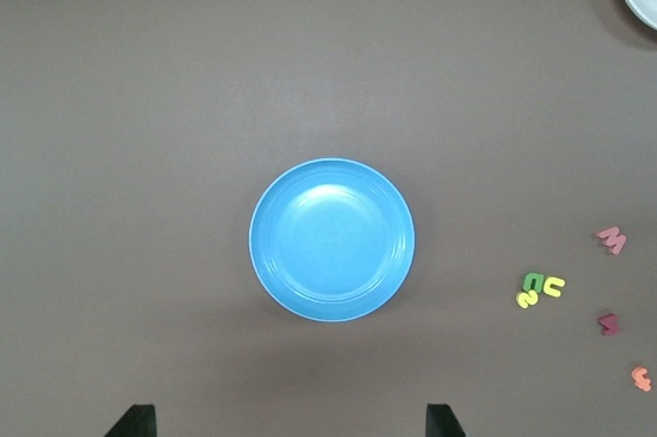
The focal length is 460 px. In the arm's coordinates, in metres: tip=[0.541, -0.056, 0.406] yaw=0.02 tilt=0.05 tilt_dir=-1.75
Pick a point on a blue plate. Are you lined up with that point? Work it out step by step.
Blue plate: at (332, 230)
Spot straight below the gripper: (316, 247)
Gap right in the picture ≈ 0.019 m
Gap up in the picture ≈ 0.021 m
Picture right, in the arm's axes = (cos(yaw), sin(yaw)) = (cos(0.02), sin(0.02)) = (1.000, 0.020)
Picture up, in the arm's axes = (-sin(yaw), cos(yaw)) = (-0.020, 1.000)
Move = gap right × picture right + gap up × picture up = 0.019 × (1.000, 0.020) + 0.021 × (-0.020, 1.000) = (0.019, 0.021) m
Target = tip + move = (0.541, -0.056) + (0.019, 0.021) = (0.560, -0.035) m
Distance to move = √(0.019² + 0.021²) = 0.028 m
Lined up (within 0.02 m)? 0.028 ≥ 0.02, so no
